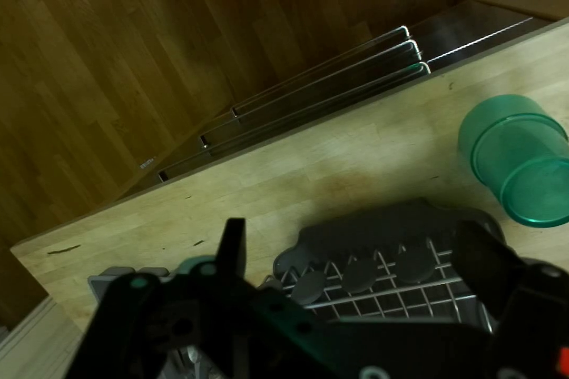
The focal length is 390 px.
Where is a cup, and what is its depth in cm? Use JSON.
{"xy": [520, 158], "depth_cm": 31.9}
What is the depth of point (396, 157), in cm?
46.7
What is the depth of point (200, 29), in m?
1.374
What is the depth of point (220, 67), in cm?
142.4
